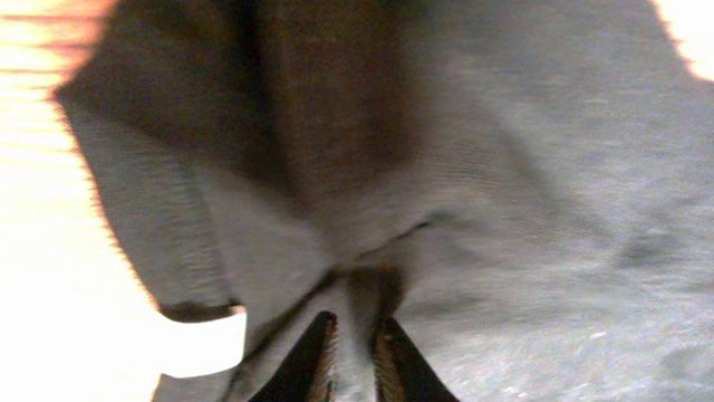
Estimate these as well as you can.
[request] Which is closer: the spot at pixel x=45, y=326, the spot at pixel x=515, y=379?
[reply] Looks like the spot at pixel x=45, y=326.
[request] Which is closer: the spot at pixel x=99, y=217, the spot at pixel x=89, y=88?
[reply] Looks like the spot at pixel x=89, y=88.
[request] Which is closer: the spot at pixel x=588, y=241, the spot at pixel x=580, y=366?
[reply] Looks like the spot at pixel x=588, y=241.
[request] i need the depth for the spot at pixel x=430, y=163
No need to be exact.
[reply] 11 cm from the camera.
